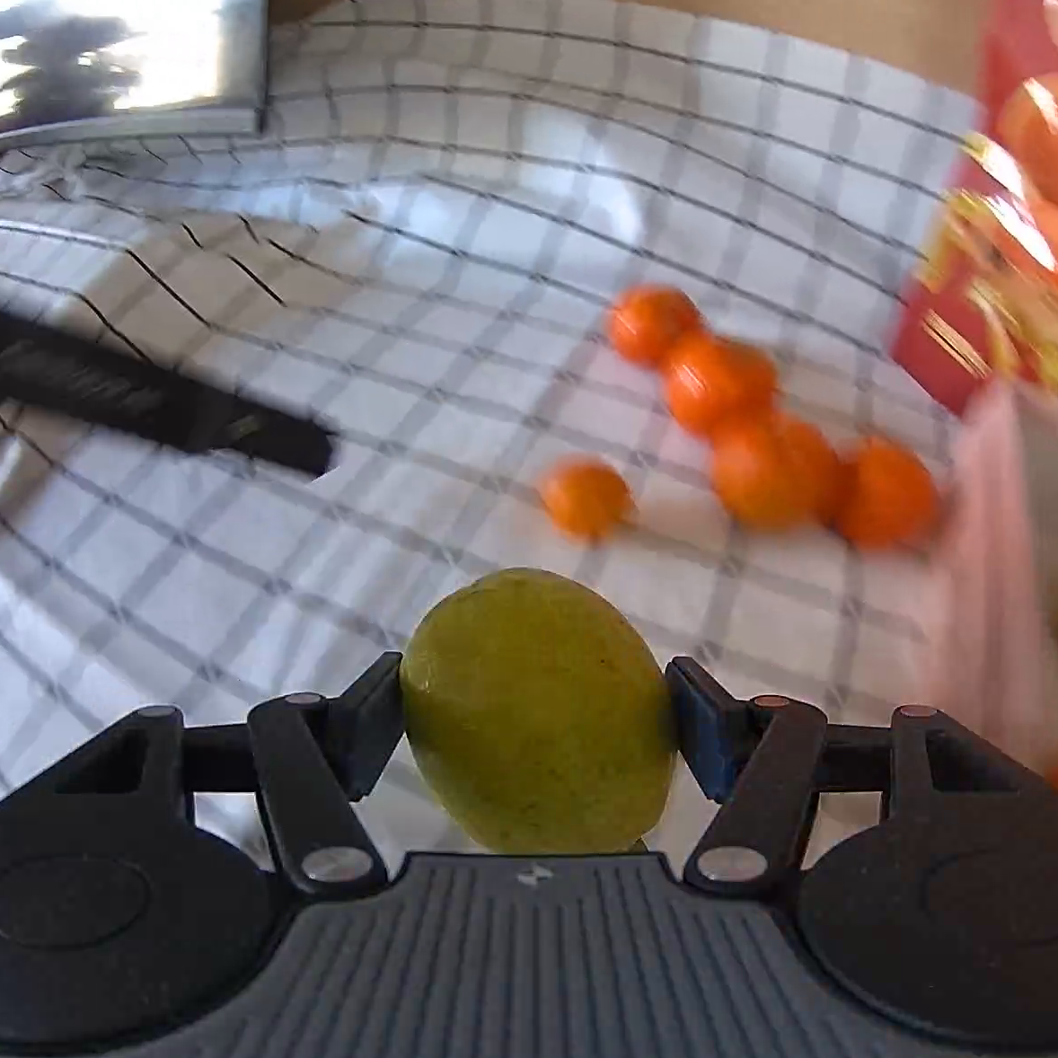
The mandarin at pixel [774, 470] is how far from the small orange at pixel [584, 494]? (in inches) Reply in plain English.
Roughly 2.7 inches.
the small orange at pixel [584, 494], width
(in inches) Reply in plain English.
roughly 1.2 inches
How far does the mandarin at pixel [774, 470] lie from the point of view of this shot? (in inches) Reply in plain English.
I'd say 8.9 inches.
